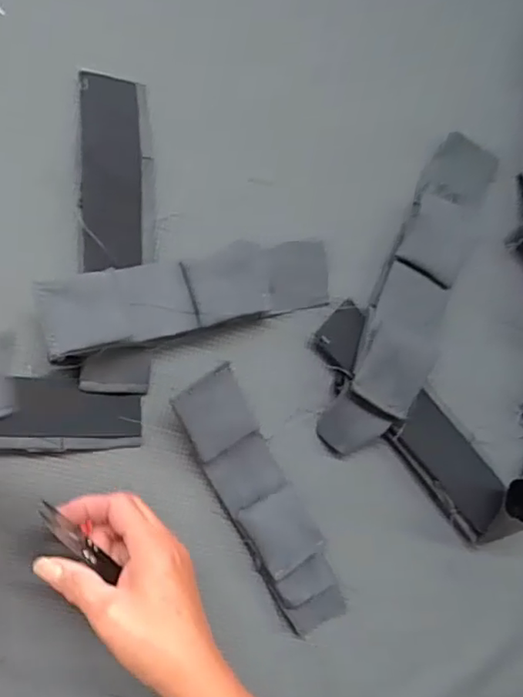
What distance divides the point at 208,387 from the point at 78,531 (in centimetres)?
12.1

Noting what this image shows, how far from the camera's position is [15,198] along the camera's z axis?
41.7 centimetres

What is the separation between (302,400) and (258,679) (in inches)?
8.00

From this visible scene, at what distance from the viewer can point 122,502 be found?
0.317m

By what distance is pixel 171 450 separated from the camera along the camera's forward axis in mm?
401

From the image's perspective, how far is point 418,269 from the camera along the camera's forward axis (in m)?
0.448

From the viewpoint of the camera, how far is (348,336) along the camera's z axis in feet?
1.445

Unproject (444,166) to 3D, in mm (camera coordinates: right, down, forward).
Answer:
(128, -125, 494)

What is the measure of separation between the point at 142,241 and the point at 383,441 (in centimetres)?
21.8

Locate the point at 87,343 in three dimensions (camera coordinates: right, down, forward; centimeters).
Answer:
(-10.3, -0.3, 35.2)

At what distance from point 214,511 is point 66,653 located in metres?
0.143

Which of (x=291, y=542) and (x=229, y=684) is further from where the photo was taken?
(x=291, y=542)

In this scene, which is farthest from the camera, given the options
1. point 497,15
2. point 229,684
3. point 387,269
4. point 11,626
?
point 497,15

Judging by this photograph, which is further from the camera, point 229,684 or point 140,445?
point 140,445

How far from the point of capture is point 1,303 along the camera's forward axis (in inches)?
15.80

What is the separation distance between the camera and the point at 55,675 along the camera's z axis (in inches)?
14.32

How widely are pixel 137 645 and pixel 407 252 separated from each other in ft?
1.036

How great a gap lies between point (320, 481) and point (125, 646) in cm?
22.6

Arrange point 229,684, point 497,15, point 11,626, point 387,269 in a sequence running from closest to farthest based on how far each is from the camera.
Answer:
point 229,684 < point 11,626 < point 387,269 < point 497,15

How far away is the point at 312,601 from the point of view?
1.327ft

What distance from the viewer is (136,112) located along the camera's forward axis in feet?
1.386

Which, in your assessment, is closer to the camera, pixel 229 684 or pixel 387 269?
pixel 229 684

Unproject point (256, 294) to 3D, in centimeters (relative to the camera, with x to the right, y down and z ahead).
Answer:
(-0.5, -3.3, 41.2)
